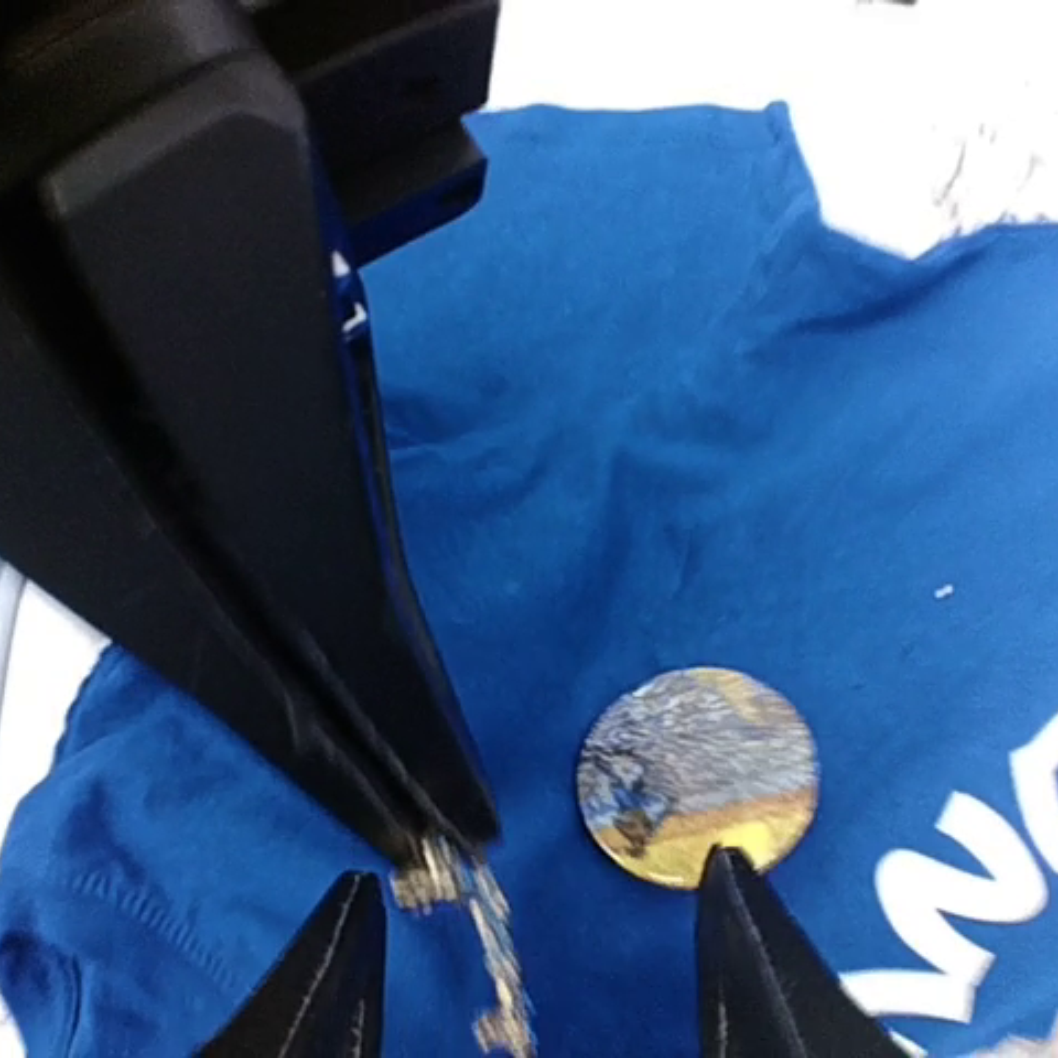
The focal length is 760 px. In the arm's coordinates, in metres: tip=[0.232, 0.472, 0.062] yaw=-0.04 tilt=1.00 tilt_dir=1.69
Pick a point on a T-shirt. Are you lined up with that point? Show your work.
T-shirt: at (704, 430)
Going straight down, the gripper lands at: (522, 909)
Offset right in the picture: about 0.034 m
Offset up in the picture: about 0.098 m
Picture right, in the arm's axes = (cos(yaw), sin(yaw)) = (cos(-0.04), sin(-0.04)) = (0.999, -0.040)
Picture up, in the arm's axes = (-sin(yaw), cos(yaw)) = (0.040, 0.999)
Move = offset right * picture right + offset up * picture up = 0.034 * (0.999, -0.040) + 0.098 * (0.040, 0.999) = (0.038, 0.097) m
Target = tip + move = (0.232, 0.472) + (0.038, 0.097) = (0.270, 0.569) m
Distance to move = sqrt(0.038^2 + 0.097^2) = 0.104 m
Lined up (within 0.02 m)? 0.104 >= 0.02, so no
